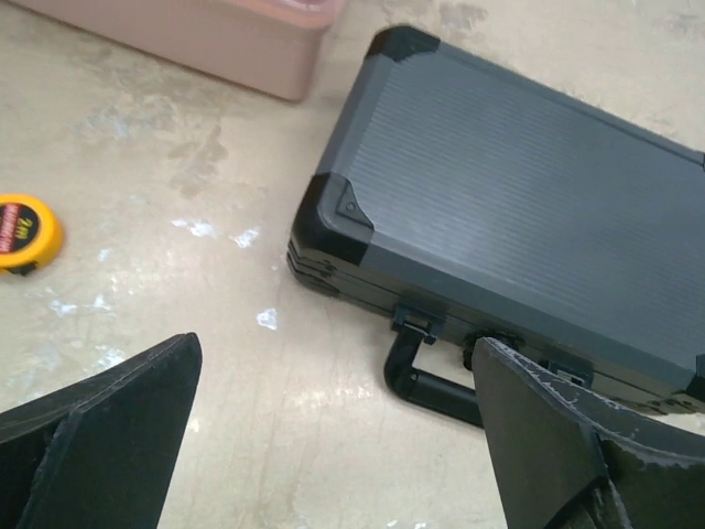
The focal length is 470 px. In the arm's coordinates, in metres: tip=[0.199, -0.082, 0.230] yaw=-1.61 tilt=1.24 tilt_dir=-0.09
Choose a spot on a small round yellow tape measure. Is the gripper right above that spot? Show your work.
Small round yellow tape measure: at (14, 236)
Spot straight below the gripper: (297, 414)
Error right in the image ≈ -0.208 m
Error up in the image ≈ 0.112 m
Image right, in the arm's axes = (cos(yaw), sin(yaw)) = (cos(-1.61), sin(-1.61)) = (-0.039, -0.999)
Image up, in the arm's axes = (-sin(yaw), cos(yaw)) = (0.999, -0.039)
Move = error right × image right + error up × image up = -0.208 × (-0.039, -0.999) + 0.112 × (0.999, -0.039) = (0.120, 0.203) m
Target = tip + move = (0.199, -0.082) + (0.120, 0.203) = (0.319, 0.121) m
Distance to move = √(0.120² + 0.203²) = 0.236 m
Lined up (within 0.02 m)? 0.236 ≥ 0.02, so no
